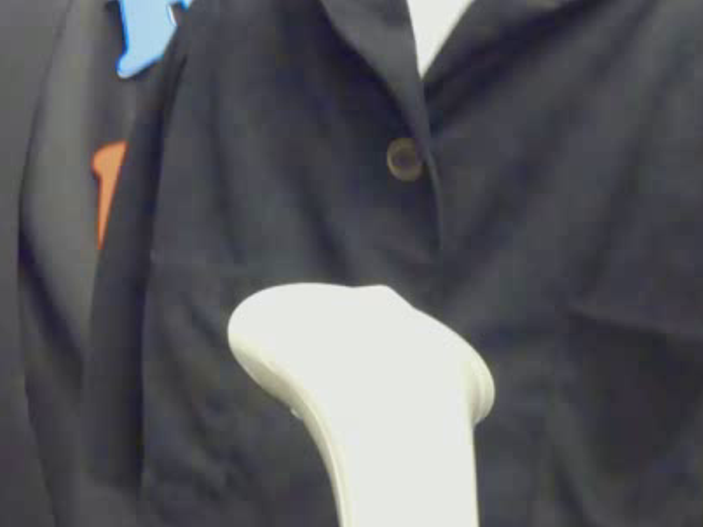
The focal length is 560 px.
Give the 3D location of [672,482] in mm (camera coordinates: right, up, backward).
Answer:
(180, -132, -254)

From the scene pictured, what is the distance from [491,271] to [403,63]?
14.5 cm

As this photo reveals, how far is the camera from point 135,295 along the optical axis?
32.7cm

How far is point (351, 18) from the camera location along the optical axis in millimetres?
311

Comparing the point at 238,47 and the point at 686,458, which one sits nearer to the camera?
the point at 686,458

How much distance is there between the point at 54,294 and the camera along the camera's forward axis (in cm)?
90.6

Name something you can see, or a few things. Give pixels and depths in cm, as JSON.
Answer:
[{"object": "black jacket", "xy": [505, 229], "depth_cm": 29.0}]

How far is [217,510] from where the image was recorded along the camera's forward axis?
0.30m

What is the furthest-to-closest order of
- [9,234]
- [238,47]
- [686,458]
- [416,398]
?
1. [9,234]
2. [238,47]
3. [686,458]
4. [416,398]

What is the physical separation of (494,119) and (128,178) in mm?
218

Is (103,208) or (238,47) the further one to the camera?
(103,208)

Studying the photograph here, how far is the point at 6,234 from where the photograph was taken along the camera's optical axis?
0.85 metres

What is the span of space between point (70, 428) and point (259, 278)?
2.803 ft

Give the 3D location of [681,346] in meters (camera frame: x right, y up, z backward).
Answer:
(0.177, -0.043, -0.264)

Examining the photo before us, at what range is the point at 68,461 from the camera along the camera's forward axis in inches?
36.43

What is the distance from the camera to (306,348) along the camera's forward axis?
14.3 cm

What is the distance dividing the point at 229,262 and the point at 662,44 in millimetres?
306

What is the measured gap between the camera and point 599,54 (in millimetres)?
294
